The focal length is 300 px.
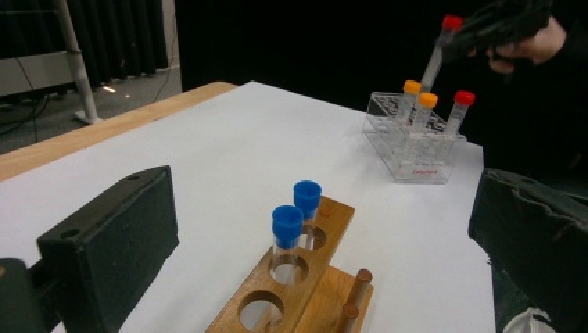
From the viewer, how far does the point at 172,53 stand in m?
2.638

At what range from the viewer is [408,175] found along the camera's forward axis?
16.24 inches

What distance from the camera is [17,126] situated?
62.92 inches

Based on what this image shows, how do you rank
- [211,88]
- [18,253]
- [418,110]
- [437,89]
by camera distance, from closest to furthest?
[18,253], [418,110], [211,88], [437,89]

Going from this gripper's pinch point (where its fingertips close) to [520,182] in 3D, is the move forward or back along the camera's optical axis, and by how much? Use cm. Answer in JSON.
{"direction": "back", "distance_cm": 3.9}

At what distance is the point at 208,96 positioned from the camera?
657 millimetres

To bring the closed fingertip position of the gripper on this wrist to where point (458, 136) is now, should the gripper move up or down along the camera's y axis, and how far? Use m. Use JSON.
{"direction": "up", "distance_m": 0.047}

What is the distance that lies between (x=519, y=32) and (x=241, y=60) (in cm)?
125.9

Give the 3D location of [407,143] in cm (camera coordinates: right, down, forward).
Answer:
(14.7, -3.1, 39.0)

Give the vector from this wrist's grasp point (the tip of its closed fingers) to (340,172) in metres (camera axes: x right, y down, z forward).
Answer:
(0.055, 0.000, 0.309)

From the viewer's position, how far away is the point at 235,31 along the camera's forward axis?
138.7cm

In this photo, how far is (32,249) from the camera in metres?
0.263

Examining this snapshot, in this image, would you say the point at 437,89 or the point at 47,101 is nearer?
the point at 437,89

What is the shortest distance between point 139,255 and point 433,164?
0.410 metres

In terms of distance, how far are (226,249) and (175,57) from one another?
2801 mm

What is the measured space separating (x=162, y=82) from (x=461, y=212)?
2462 millimetres

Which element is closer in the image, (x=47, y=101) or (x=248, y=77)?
(x=248, y=77)

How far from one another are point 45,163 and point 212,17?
1.228m

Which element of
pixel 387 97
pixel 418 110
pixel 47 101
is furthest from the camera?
pixel 47 101

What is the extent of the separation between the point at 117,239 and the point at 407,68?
45.19 inches

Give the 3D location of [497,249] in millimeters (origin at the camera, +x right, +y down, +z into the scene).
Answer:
(53, 21, 77)

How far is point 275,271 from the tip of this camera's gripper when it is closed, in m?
0.081

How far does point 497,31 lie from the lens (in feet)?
1.192

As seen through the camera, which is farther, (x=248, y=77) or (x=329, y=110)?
(x=248, y=77)

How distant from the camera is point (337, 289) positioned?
24.6 centimetres

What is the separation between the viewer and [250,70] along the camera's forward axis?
1.445m

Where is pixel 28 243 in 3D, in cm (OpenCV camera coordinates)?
(-23.8, 6.8, 26.7)
